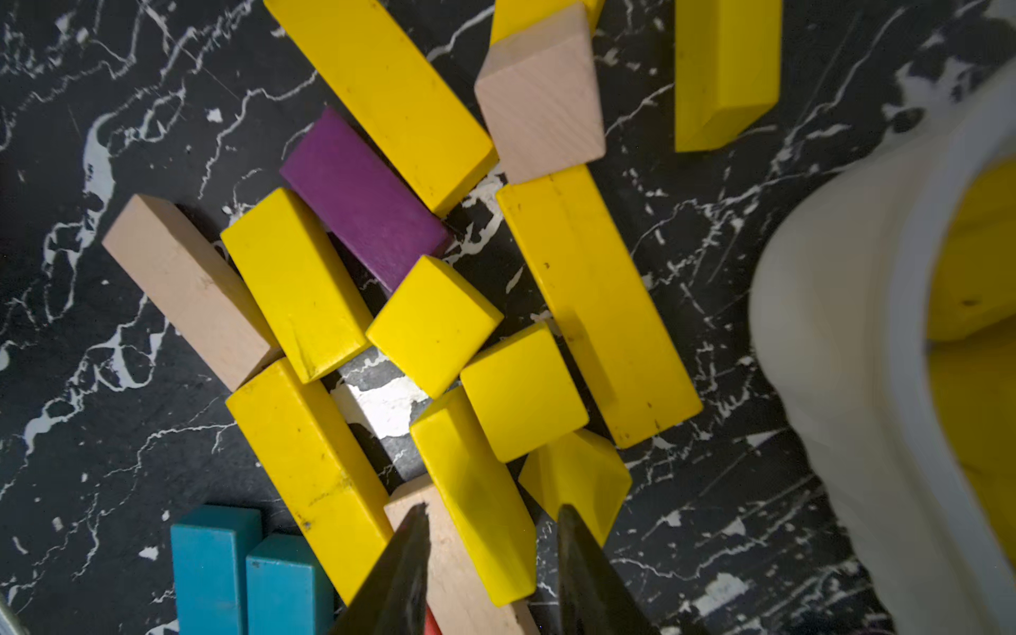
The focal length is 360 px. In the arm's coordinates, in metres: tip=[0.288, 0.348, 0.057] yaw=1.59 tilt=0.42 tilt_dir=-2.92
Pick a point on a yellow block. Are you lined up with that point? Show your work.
Yellow block: at (283, 254)
Where the gripper would land: (500, 490)
Offset right in the image: about -0.079 m
Offset up in the image: about 0.072 m
Image right, in the arm's axes = (cos(yaw), sin(yaw)) = (cos(1.59), sin(1.59)) = (-0.019, 1.000)
Image up, in the arm's axes = (-sin(yaw), cos(yaw)) = (-1.000, -0.019)
Move = offset right * image right + offset up * image up = -0.079 * (-0.019, 1.000) + 0.072 * (-1.000, -0.019) = (-0.070, -0.080) m
Target = tip + move = (0.288, 0.348) + (-0.070, -0.080) = (0.218, 0.268) m
Length of the move = sqrt((-0.070)^2 + (-0.080)^2) = 0.106 m
Lined up (within 0.02 m)? 0.106 >= 0.02, so no
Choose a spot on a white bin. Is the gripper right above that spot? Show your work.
White bin: at (844, 272)
Where the gripper would land: (500, 490)
Offset right in the image: about 0.082 m
Offset up in the image: about 0.062 m
Image right, in the arm's axes = (cos(yaw), sin(yaw)) = (cos(1.59), sin(1.59)) = (-0.019, 1.000)
Image up, in the arm's axes = (-sin(yaw), cos(yaw)) = (-1.000, -0.019)
Move = offset right * image right + offset up * image up = 0.082 * (-0.019, 1.000) + 0.062 * (-1.000, -0.019) = (-0.064, 0.081) m
Target = tip + move = (0.288, 0.348) + (-0.064, 0.081) = (0.224, 0.429) m
Length of the move = sqrt((-0.064)^2 + 0.081^2) = 0.103 m
Lined up (within 0.02 m)? 0.103 >= 0.02, so no
